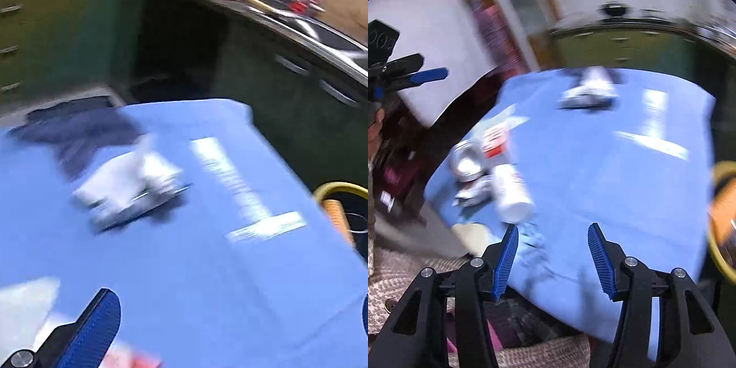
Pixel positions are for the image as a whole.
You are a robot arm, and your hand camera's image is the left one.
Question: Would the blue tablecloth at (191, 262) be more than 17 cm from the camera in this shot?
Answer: yes

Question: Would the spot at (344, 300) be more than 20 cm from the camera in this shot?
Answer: yes

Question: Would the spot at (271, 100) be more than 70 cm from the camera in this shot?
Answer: yes

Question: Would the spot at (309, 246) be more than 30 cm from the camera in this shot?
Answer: yes

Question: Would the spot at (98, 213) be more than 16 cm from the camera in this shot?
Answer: yes

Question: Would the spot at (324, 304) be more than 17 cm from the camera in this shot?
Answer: yes

